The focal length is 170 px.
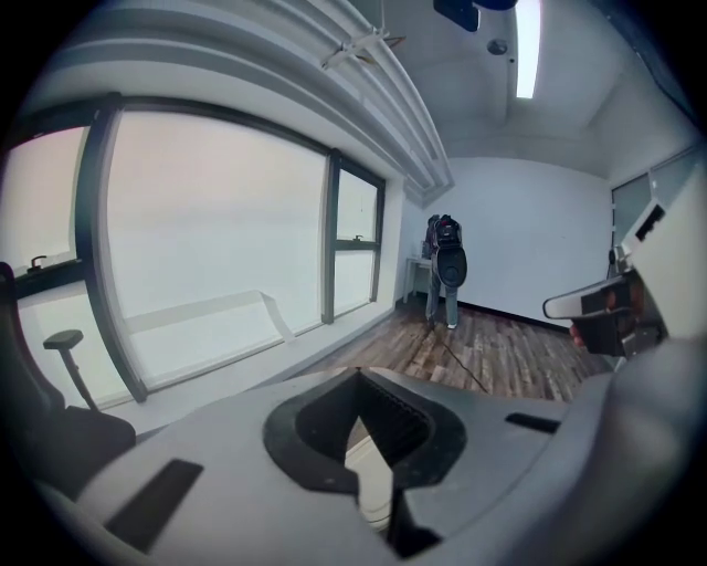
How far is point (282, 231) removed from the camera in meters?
1.20

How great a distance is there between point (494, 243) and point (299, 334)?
2.95 meters

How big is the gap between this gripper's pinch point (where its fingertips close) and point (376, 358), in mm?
1382

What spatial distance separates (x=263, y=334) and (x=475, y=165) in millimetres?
3651

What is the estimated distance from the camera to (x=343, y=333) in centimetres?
157.0

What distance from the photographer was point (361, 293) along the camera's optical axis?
89.04 inches

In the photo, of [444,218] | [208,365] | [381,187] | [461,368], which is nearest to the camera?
[208,365]

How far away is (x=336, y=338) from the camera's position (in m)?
1.48

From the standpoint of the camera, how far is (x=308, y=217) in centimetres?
136.1

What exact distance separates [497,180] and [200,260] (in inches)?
142.79

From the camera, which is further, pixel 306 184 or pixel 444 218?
pixel 444 218

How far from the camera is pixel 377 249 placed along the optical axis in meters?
2.24

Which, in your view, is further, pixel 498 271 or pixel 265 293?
pixel 498 271

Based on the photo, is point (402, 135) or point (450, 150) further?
point (450, 150)

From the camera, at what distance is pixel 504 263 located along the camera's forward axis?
2.06m

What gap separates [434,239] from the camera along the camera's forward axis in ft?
5.83

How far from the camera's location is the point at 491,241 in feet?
6.97

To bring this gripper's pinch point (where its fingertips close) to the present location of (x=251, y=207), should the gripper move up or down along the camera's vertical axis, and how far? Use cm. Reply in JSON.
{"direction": "up", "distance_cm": 57.6}

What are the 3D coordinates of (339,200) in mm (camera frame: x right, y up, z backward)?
(-159, 833, -1559)

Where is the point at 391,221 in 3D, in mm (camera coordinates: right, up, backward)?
(473, 818, -2085)

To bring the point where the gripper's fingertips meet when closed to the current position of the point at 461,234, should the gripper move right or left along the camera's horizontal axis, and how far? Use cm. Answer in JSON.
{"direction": "right", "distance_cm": 117.2}

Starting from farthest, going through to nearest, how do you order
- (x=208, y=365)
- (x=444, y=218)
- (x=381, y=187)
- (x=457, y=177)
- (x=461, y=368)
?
(x=457, y=177) → (x=381, y=187) → (x=444, y=218) → (x=461, y=368) → (x=208, y=365)

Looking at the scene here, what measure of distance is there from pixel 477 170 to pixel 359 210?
2.15 m

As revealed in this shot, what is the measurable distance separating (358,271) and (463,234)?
185.0 cm

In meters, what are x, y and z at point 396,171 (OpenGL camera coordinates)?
(0.475, 1.317, -1.715)

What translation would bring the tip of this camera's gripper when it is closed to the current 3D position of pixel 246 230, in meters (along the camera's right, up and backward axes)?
(-0.747, 0.416, -0.878)

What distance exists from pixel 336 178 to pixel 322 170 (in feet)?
0.49
